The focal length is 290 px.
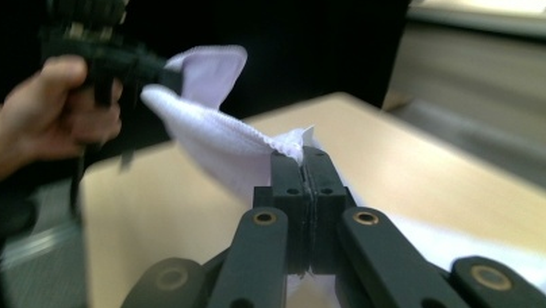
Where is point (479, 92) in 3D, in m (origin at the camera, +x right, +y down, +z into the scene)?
(0.965, -0.288, 1.370)

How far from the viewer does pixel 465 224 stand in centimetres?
39.6

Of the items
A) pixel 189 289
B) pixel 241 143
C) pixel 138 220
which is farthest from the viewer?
pixel 138 220

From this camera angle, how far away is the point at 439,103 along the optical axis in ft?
5.077

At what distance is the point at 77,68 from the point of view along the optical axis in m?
0.233

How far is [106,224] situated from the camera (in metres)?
0.418

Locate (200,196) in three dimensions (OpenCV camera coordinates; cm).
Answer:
(-11.4, 6.7, 46.2)

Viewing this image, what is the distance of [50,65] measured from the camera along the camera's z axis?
0.231 meters

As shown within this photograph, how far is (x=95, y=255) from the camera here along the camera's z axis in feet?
1.223

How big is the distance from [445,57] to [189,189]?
1.479 m

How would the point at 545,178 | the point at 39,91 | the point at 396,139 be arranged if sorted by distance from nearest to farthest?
the point at 39,91, the point at 396,139, the point at 545,178

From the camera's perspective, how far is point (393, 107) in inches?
83.46

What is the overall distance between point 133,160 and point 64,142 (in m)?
0.283

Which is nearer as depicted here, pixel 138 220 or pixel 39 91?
pixel 39 91

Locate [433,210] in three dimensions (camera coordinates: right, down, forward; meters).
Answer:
(0.229, 0.080, 0.420)

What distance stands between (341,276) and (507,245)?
40.9 centimetres

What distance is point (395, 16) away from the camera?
121.4cm

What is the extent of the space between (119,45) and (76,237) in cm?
138.4

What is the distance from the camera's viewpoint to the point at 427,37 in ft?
4.841

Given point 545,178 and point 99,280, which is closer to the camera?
point 99,280

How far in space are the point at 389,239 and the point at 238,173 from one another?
0.110 meters

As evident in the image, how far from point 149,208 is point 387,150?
0.425 metres

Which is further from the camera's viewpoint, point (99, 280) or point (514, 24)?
point (514, 24)
